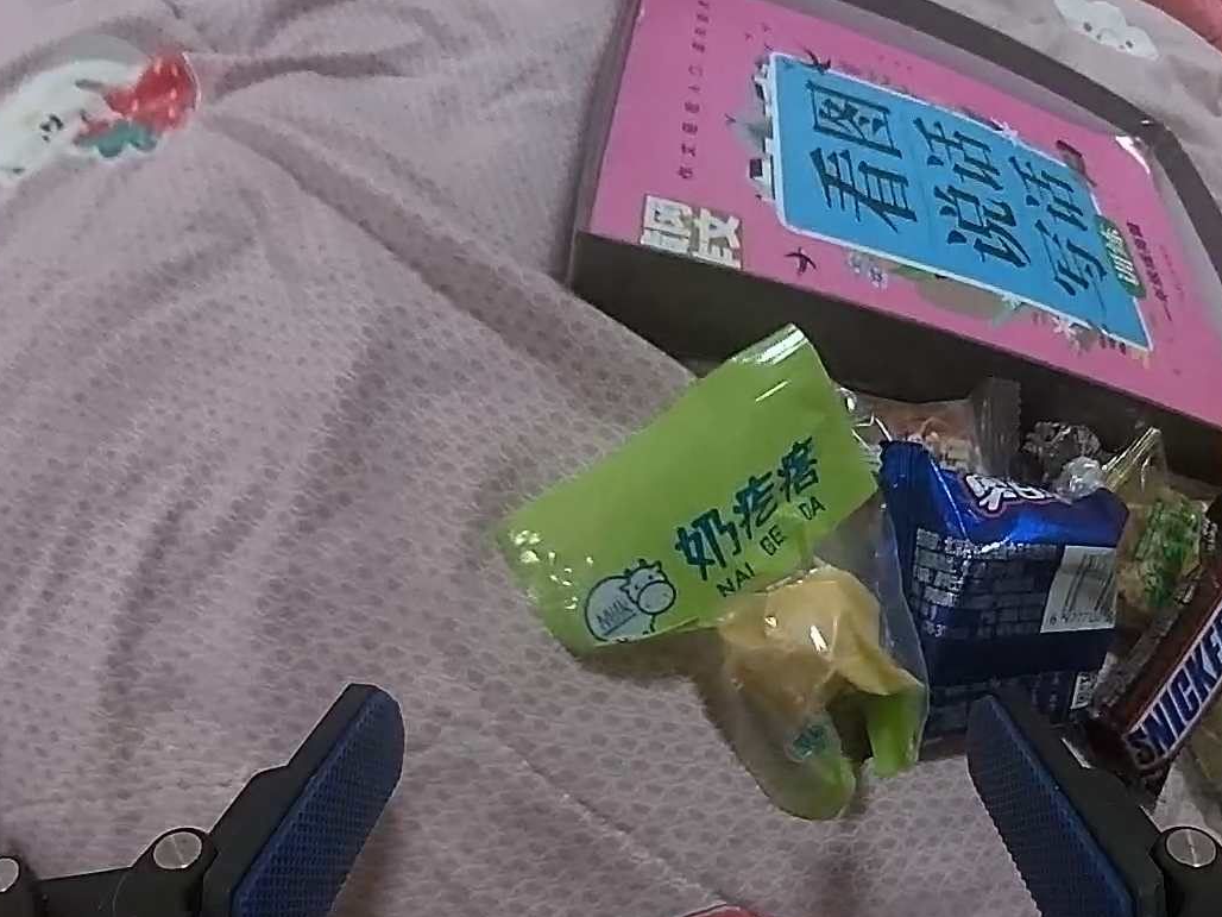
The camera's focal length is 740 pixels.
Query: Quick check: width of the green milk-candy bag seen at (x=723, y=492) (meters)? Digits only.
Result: 0.039
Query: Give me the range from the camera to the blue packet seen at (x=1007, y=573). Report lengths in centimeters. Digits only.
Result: 14.4
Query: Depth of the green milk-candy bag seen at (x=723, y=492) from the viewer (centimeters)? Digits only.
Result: 14.5
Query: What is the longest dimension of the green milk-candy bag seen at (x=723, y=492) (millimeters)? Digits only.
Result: 77
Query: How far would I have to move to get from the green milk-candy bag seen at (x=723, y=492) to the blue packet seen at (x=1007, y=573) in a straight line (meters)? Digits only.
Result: 0.062
